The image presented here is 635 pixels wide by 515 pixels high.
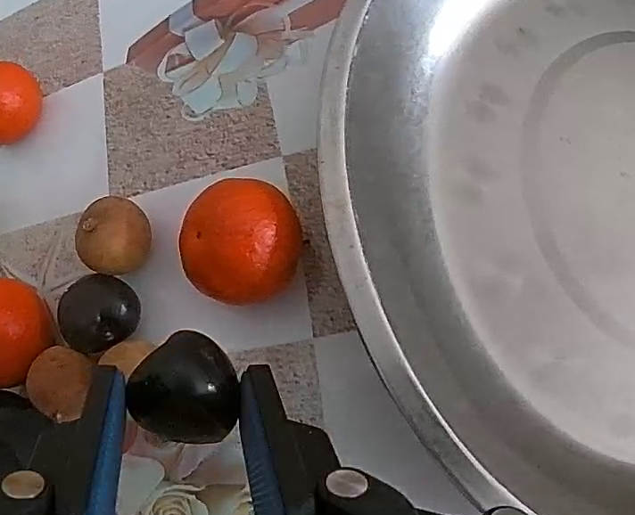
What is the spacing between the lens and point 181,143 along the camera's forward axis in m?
0.191

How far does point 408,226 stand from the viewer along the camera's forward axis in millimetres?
156

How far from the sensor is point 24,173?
203 millimetres

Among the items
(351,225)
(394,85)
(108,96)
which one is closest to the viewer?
(351,225)

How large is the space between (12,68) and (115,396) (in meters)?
0.161

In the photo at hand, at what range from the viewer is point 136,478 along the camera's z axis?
16.1 cm

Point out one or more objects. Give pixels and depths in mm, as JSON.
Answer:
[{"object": "steel dish", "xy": [625, 200], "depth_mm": 157}]

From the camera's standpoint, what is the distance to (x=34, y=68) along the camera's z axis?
217 millimetres

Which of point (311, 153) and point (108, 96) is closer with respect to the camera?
point (311, 153)

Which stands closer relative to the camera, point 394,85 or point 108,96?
point 394,85

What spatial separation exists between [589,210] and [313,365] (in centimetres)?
10.0

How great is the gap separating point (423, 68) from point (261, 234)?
8.0 centimetres

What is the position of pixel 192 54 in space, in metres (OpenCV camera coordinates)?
(-0.046, -0.080, 0.200)

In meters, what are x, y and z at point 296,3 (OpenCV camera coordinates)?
(-0.004, -0.098, 0.197)

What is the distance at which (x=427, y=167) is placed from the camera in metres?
0.168

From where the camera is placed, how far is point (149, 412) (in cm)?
11.6

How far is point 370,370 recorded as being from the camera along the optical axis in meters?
0.160

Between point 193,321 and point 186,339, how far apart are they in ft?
0.182
